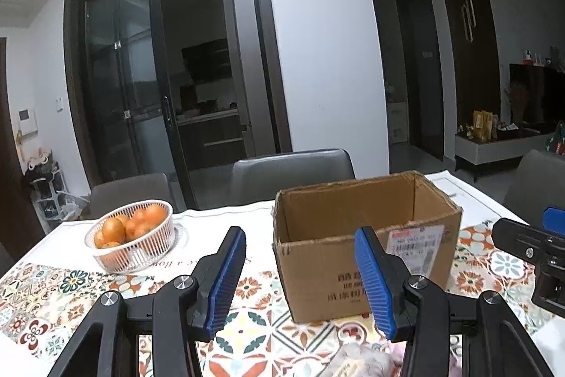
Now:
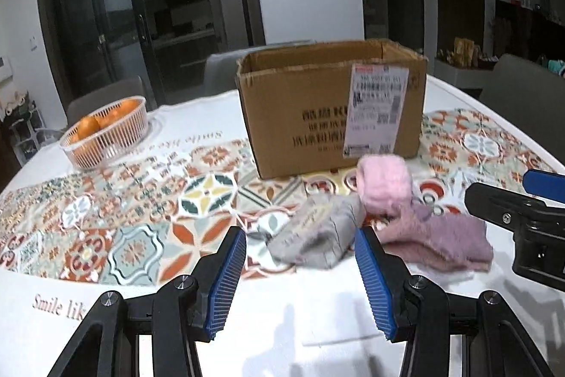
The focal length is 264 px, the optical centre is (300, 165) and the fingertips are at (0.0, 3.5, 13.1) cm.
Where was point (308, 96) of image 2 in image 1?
[344, 262]
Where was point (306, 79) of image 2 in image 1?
[343, 248]
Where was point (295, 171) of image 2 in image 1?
[328, 316]
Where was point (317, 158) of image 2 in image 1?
[349, 307]
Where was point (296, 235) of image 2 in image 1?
out of view
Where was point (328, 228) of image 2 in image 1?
out of view
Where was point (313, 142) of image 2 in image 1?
[347, 297]
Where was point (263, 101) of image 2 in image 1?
[299, 266]
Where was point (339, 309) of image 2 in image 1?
out of view
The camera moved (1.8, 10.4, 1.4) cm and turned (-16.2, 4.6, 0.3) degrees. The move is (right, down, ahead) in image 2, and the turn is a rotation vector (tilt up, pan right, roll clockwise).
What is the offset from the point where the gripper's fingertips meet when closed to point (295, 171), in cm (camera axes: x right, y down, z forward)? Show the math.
In image 1: (328, 316)
Lens distortion: too large to triangulate
Depth ≈ 35.5 cm
Right of the camera = (x - centre x) * depth / focal length = (295 - 300) * 35.5 / 264 = -0.7 cm
Down from the camera = (y - centre y) * depth / focal length = (171 - 165) * 35.5 / 264 = 0.8 cm
Offset = (right, down, depth) - fingertips = (-0.7, 0.8, 35.5) - (0.0, 3.5, 13.1) = (-0.7, -2.7, 22.4) cm
If I closed now, would that point be between the fingertips? no
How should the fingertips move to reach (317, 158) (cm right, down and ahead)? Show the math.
In image 1: (349, 307)
Lens distortion: too large to triangulate
Depth ≈ 34.7 cm
Right of the camera = (x - centre x) * depth / focal length = (317 - 300) * 34.7 / 264 = 2.2 cm
Down from the camera = (y - centre y) * depth / focal length = (158 - 165) * 34.7 / 264 = -0.9 cm
Offset = (right, down, depth) - fingertips = (2.2, -0.9, 34.7) - (0.0, 3.5, 13.1) = (2.2, -4.4, 21.6) cm
If I closed now, would that point be between the fingertips? no
